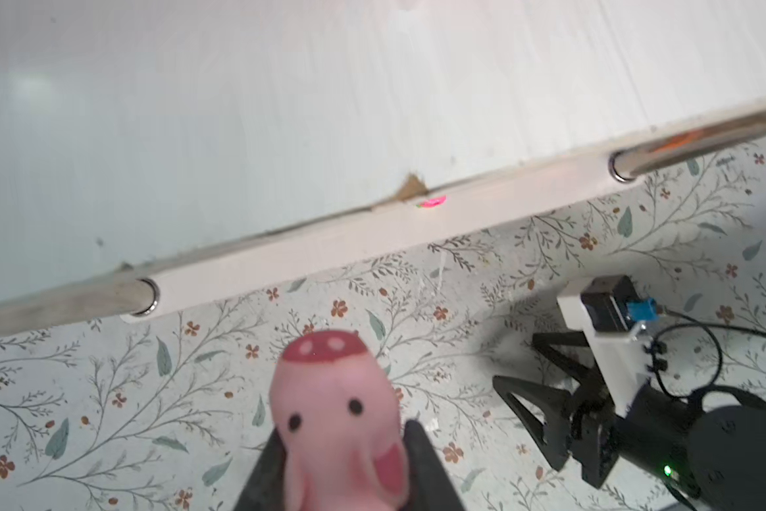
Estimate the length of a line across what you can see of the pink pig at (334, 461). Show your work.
Real span: about 2.2 cm
Edges: (284, 468), (405, 453)
Apparent span = sqrt((405 - 284)^2 + (468 - 453)^2) = 122 px
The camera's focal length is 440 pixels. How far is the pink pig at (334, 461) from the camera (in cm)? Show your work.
Depth = focal length * real span / apparent span = 440 * 2.2 / 122 = 7.9 cm
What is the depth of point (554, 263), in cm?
47.5
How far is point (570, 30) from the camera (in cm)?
13.1
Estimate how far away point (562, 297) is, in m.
0.347
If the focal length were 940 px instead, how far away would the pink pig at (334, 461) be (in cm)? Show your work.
Depth = focal length * real span / apparent span = 940 * 2.2 / 122 = 17.0 cm
